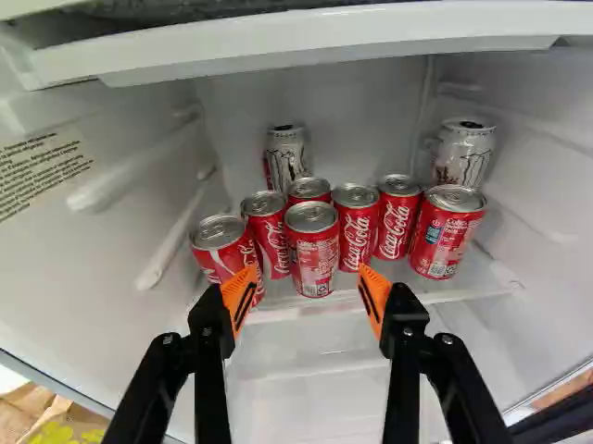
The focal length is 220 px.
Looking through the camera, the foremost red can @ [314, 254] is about 0.22 meters away.
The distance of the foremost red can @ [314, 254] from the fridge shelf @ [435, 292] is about 0.15 meters.
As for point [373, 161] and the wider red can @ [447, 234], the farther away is point [373, 161].
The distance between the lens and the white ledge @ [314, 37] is 0.11 meters.
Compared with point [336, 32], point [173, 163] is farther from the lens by 0.15 meters.
